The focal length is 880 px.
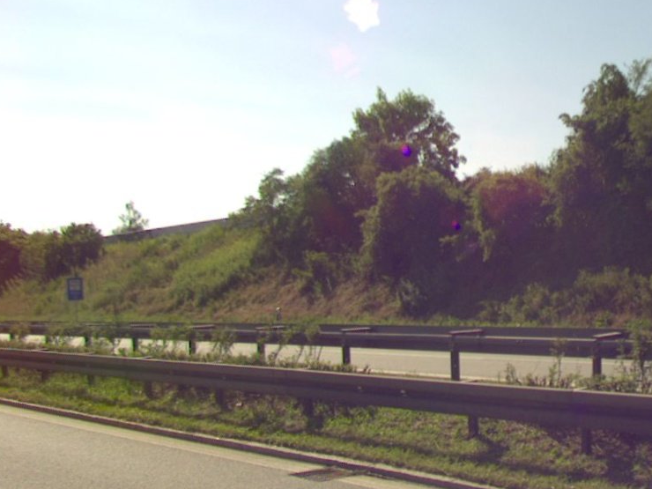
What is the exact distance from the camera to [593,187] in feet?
97.0

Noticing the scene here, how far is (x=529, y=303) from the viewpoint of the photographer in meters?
29.8

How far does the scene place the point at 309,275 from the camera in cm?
4436

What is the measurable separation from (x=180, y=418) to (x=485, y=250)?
21.9m

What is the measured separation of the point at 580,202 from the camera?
30663mm

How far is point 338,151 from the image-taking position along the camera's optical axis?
156ft

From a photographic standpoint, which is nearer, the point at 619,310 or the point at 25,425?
the point at 25,425

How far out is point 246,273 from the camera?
49223 mm

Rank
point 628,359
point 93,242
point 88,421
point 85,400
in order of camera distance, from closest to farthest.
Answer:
point 628,359 < point 88,421 < point 85,400 < point 93,242

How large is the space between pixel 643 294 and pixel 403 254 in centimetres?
1332

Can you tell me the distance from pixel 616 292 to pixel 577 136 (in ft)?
19.9

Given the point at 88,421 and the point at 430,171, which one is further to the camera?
the point at 430,171

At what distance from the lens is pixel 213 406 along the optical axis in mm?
11864

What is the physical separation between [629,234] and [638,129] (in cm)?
360

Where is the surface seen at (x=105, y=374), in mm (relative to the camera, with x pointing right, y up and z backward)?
(-3150, -1881, -13719)

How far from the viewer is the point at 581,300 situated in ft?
90.7

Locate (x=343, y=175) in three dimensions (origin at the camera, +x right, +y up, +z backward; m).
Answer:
(1.01, 3.40, -46.01)

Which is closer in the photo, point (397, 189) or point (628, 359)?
point (628, 359)

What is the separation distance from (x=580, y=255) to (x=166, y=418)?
21.7 meters

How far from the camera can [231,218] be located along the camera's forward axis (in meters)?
51.4

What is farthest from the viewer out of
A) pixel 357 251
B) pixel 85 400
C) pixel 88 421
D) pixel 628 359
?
pixel 357 251

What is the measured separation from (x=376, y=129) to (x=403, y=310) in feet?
54.9

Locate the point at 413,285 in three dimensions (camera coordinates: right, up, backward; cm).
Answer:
(352, -154, -3494)
